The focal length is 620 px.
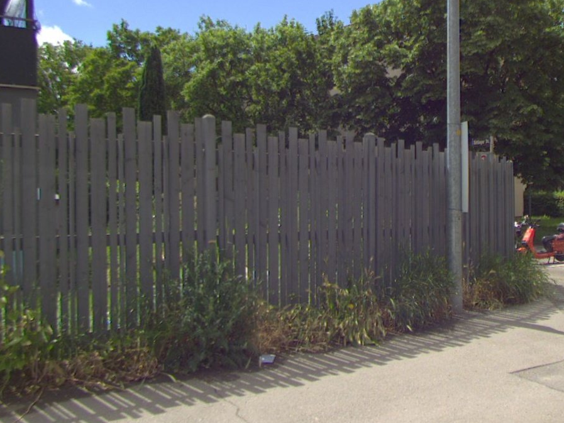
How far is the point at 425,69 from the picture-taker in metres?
27.0

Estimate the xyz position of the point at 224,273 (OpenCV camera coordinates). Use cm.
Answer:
(-47, 49, 521)

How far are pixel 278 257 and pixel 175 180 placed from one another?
3.87ft

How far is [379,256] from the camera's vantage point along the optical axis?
6490mm

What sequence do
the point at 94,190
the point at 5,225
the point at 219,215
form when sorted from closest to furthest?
the point at 5,225 → the point at 94,190 → the point at 219,215

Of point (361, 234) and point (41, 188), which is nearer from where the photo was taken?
point (41, 188)

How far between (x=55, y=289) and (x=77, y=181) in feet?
2.47

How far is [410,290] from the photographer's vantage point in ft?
21.6

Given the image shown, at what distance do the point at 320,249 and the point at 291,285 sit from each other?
452 mm

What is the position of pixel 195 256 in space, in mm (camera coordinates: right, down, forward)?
(-681, 347, 5092)

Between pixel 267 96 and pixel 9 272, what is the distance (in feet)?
94.4

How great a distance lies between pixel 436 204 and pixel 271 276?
2518 mm

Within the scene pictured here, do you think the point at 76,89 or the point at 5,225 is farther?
the point at 76,89

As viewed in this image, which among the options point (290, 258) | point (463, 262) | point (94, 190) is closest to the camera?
point (94, 190)

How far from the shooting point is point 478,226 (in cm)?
799

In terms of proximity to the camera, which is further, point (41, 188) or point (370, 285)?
point (370, 285)

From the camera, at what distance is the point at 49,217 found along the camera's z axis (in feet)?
14.6

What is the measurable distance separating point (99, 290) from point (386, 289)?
3030mm

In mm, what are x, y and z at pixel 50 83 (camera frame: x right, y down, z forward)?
(-20288, -10924, 57214)

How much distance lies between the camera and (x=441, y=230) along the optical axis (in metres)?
7.28

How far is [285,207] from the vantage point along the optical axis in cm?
570

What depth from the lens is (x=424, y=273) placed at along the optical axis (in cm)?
657

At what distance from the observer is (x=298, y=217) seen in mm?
5814
